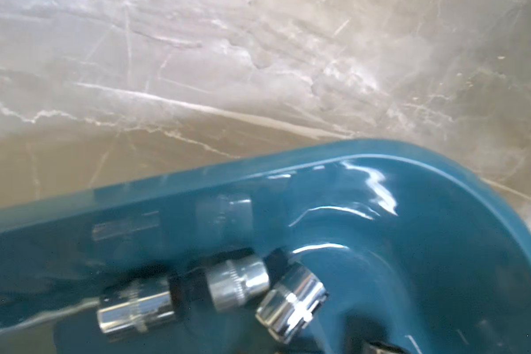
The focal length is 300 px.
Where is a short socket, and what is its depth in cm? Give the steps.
Position in the image: (237, 278)
Edge pixels: (209, 289), (267, 274)
Apparent size = √((267 - 209)² + (289 - 274)²) = 60 px
Real size ≈ 2.3 cm
Depth = focal length · real size / apparent size = 300 · 2.3 / 60 = 11.5 cm
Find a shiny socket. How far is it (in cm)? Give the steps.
Position in the image: (296, 297)
Edge pixels: (267, 330), (316, 276)
Apparent size = √((316 - 267)² + (330 - 276)²) = 73 px
Real size ≈ 2.7 cm
Depth = focal length · real size / apparent size = 300 · 2.7 / 73 = 11.1 cm
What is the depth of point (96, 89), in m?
0.140
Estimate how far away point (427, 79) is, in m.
0.162
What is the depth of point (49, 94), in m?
0.137
